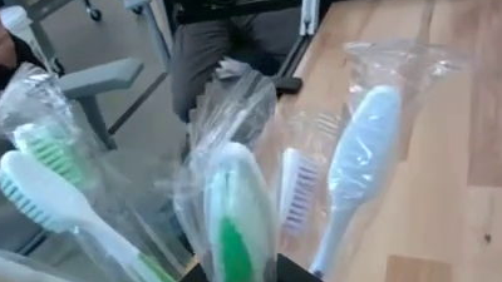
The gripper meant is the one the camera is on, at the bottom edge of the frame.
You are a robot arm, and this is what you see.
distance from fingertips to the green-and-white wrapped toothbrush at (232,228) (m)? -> about 0.032 m
